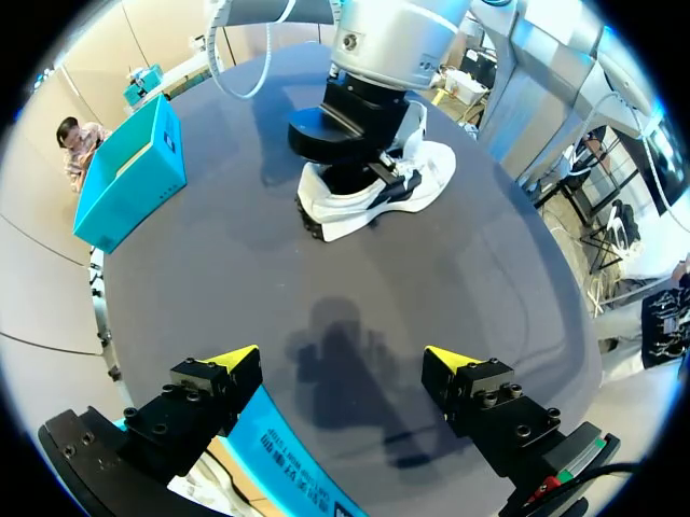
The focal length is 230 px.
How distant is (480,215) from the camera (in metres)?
0.363

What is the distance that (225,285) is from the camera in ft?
1.072

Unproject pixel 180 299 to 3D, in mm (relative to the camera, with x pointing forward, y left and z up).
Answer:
(319, 282, -64)

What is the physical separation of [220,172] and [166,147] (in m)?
0.154

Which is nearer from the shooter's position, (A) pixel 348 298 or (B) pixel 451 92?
(A) pixel 348 298

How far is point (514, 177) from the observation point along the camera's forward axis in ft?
2.148

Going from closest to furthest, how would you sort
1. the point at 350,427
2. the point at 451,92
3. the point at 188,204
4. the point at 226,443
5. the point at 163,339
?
the point at 226,443 → the point at 350,427 → the point at 163,339 → the point at 188,204 → the point at 451,92

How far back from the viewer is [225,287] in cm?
32.6

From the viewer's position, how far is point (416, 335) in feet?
0.992

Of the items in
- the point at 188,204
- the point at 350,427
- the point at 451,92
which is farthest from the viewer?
the point at 451,92

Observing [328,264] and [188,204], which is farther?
[188,204]

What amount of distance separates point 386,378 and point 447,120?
58.7cm

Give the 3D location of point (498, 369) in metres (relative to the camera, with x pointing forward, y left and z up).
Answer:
(0.062, -0.057, -0.039)

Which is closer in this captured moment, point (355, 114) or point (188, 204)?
point (355, 114)

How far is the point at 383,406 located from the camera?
0.271 metres

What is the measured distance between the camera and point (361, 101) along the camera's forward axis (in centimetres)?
16.5

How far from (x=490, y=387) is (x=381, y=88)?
0.216 metres

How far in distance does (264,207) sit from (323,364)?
27.1 centimetres

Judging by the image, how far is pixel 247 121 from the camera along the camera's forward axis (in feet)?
1.487

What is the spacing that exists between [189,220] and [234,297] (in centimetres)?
19.6

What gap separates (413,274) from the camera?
331 millimetres

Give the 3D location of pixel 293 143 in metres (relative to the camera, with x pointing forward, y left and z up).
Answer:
(0.186, 0.046, 0.110)

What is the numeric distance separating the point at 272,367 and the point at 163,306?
0.238 m
